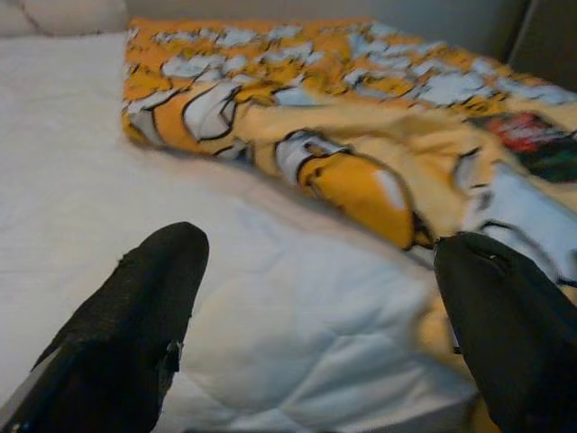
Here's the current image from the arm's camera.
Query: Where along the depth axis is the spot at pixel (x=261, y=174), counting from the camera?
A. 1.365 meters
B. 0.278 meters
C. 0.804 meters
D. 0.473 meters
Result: D
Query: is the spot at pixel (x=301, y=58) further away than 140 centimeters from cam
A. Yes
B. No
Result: B
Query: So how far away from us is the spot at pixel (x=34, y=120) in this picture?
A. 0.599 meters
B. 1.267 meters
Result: A
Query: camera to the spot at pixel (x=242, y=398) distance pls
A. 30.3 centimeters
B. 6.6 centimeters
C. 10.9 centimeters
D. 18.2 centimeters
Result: A
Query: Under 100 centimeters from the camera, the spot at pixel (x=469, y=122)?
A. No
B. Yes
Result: B
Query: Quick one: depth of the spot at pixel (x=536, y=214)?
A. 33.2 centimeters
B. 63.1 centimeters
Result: A
